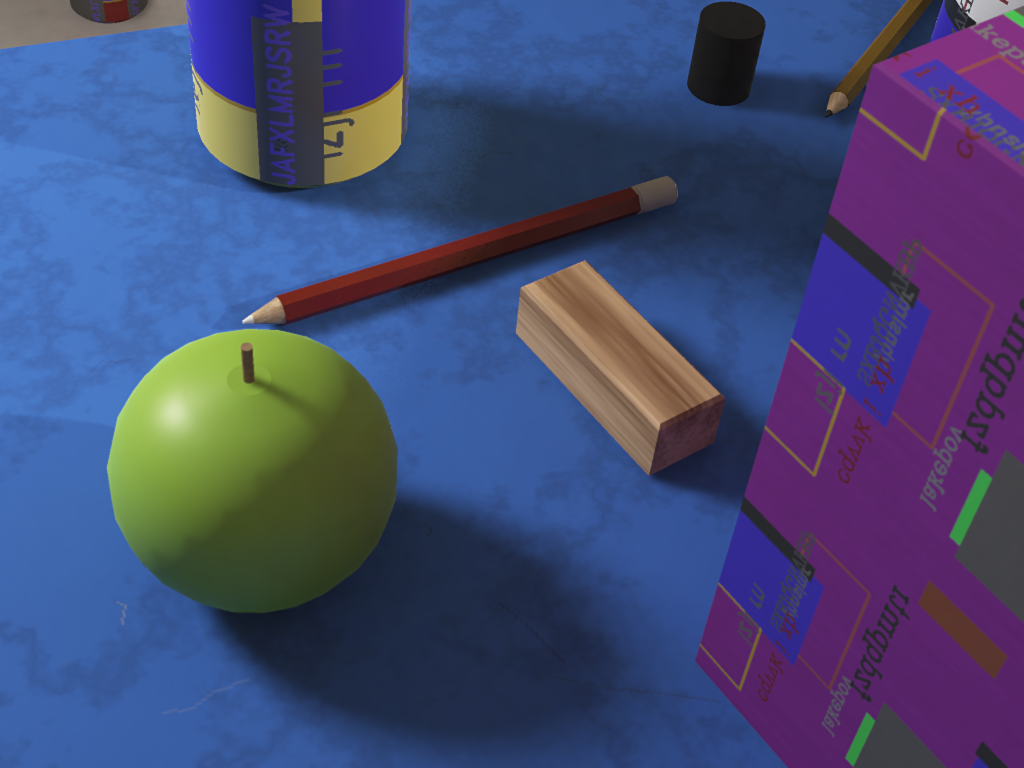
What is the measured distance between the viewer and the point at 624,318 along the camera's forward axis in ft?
1.34

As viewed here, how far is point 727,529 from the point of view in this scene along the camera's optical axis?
0.39 meters

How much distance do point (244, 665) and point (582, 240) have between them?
0.577 feet

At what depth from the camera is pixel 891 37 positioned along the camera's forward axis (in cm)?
53.7

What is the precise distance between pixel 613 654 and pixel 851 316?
128 millimetres

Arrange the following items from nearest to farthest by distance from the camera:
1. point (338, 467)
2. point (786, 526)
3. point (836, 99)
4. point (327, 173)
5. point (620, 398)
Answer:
1. point (786, 526)
2. point (338, 467)
3. point (620, 398)
4. point (327, 173)
5. point (836, 99)

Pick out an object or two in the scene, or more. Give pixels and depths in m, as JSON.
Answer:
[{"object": "block", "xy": [619, 367], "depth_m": 0.397}, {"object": "pencil", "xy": [464, 253], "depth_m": 0.442}]

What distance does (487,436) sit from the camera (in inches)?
15.91

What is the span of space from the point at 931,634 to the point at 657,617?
0.10 meters

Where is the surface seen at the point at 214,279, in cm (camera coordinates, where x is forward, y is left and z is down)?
(43.7, 8.6, -3.0)

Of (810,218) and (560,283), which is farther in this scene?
(810,218)

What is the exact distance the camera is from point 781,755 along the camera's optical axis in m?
0.34

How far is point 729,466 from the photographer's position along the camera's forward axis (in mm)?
403

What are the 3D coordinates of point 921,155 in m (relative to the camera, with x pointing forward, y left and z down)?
(0.235, -0.064, -0.035)

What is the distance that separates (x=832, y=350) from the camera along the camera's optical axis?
27.2 cm

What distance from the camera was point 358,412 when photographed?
1.103ft

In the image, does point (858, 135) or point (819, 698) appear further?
point (819, 698)

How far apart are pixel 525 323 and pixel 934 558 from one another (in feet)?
0.57
